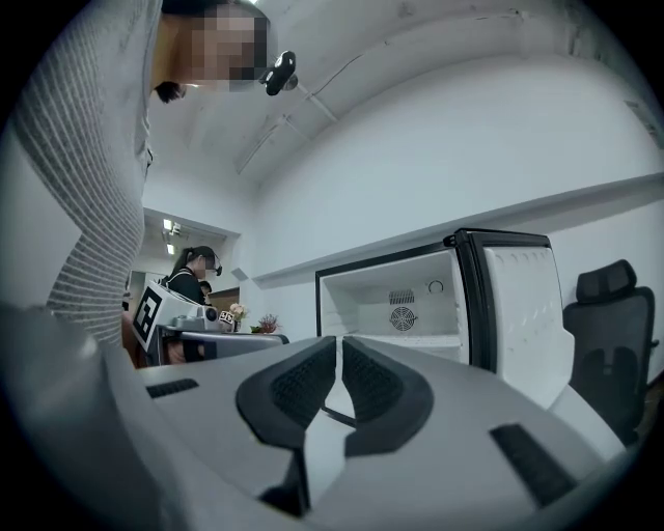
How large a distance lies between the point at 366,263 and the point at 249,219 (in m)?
2.622

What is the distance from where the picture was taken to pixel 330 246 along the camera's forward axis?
1.208 metres

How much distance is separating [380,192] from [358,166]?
0.365 metres

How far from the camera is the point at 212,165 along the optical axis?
6.166 feet

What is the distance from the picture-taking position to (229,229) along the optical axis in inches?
82.31

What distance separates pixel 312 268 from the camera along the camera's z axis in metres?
1.496

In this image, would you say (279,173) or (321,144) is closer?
(321,144)

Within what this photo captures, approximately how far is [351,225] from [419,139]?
0.801 meters

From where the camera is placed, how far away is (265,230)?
2056 mm

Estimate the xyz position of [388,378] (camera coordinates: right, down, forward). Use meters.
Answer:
(0.025, 0.055, 0.061)

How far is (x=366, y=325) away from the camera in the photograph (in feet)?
1.881

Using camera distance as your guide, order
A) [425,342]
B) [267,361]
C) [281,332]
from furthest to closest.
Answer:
1. [281,332]
2. [425,342]
3. [267,361]

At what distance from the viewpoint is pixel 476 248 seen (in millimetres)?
211

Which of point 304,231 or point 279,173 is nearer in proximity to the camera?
point 304,231

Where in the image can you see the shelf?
[399,340]

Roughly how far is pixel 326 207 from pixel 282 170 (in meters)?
1.381

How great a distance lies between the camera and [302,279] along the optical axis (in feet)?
5.160

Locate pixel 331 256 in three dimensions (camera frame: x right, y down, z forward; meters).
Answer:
(-0.023, -0.033, 1.226)
